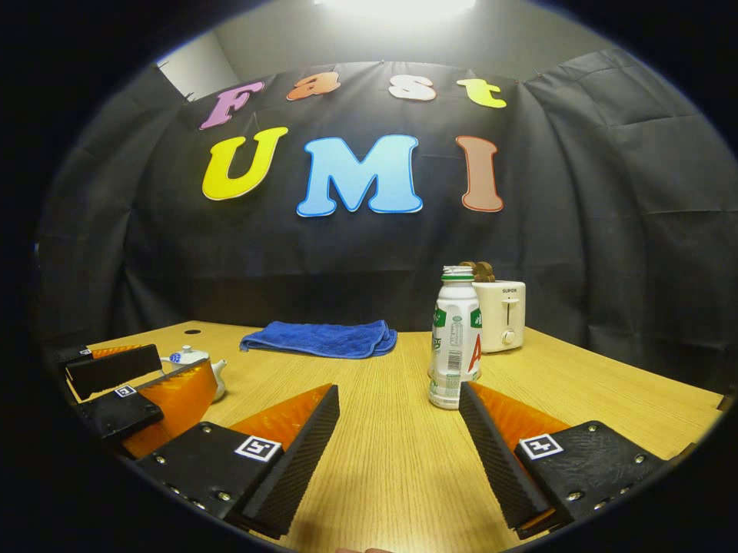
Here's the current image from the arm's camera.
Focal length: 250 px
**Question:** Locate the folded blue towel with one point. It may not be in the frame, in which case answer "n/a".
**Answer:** (x=319, y=337)

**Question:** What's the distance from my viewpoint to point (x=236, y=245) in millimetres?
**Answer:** 668

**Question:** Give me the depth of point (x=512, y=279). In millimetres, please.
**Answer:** 661

